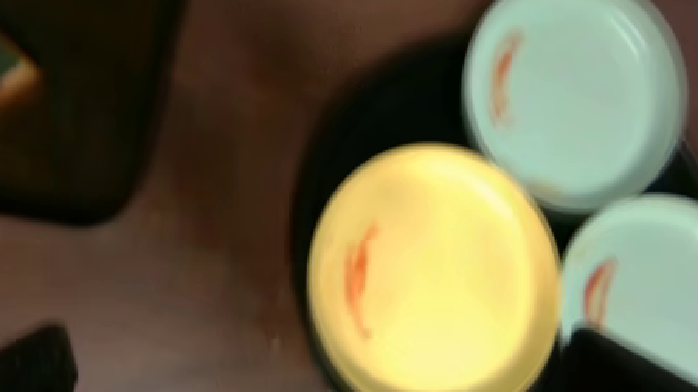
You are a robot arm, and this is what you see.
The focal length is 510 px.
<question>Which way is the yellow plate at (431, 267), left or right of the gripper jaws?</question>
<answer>right</answer>
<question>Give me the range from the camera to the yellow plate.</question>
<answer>about 14.3 inches</answer>
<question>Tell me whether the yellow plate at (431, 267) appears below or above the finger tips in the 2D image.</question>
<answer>above</answer>
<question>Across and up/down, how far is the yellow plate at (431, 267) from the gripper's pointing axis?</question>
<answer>right: 3.2 inches / down: 5.8 inches</answer>
